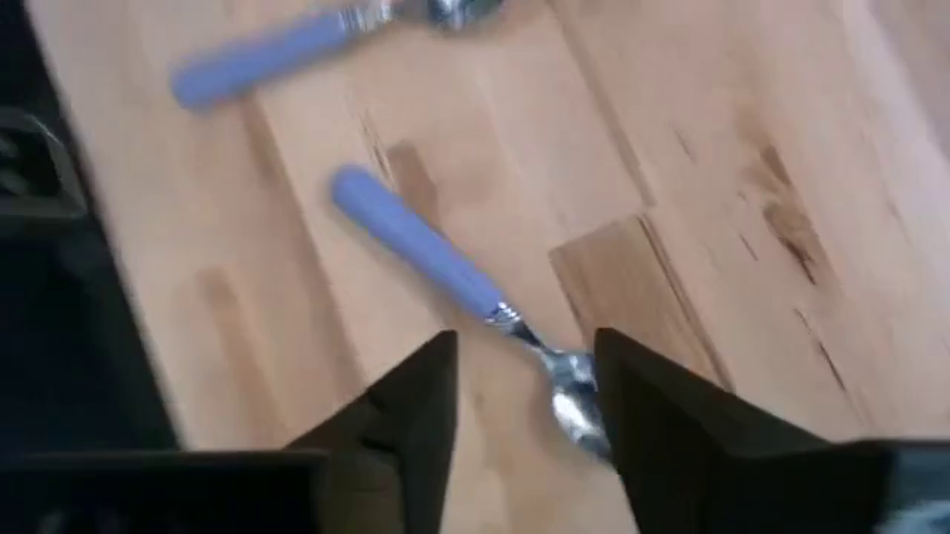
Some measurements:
Query: Suppose the grey-purple handle near (364,199) is dragged straight away from the light-blue handle near (218,74). Which way does it move in the camera's view, right or left?
a: right b: left
Result: a
Query: If you had to point to where the light-blue handle near (218,74) is, would you point left or right of centre?
a: right b: left
Result: b
